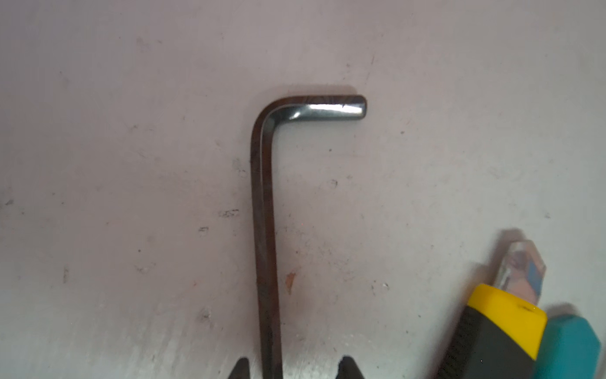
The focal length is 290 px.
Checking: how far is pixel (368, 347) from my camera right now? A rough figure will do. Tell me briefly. Close to 5 in.
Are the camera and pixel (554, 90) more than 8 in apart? no
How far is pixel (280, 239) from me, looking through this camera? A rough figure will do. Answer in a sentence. The camera is 5 in from pixel (280, 239).
